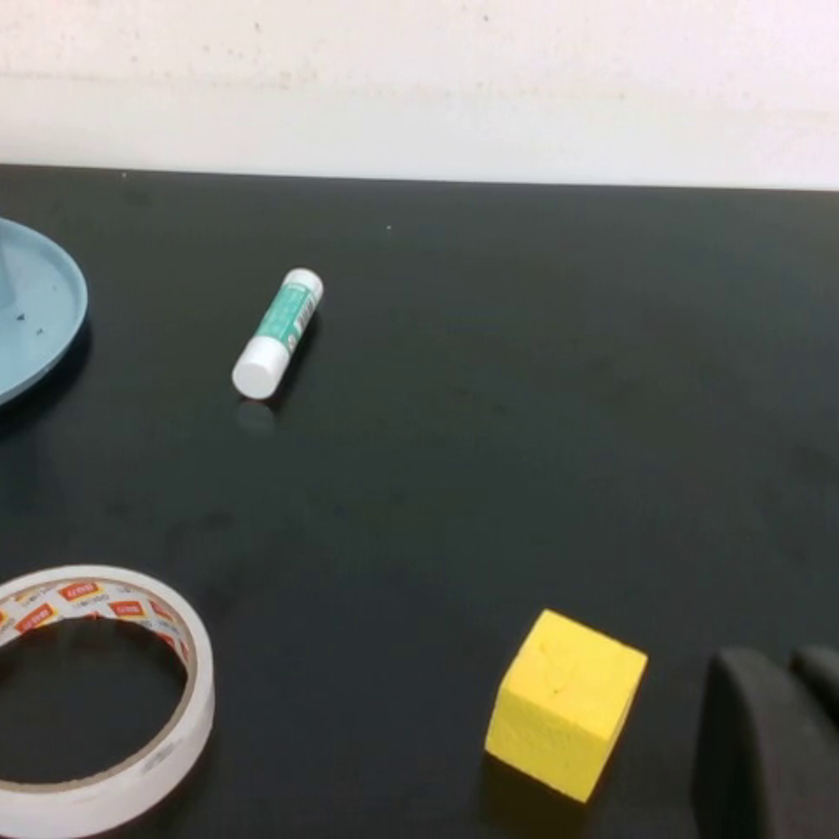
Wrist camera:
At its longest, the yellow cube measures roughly 0.05 m.
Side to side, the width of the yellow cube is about 0.04 m.
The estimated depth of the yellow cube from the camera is 0.32 m.
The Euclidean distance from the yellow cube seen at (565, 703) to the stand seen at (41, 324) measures 0.31 m.
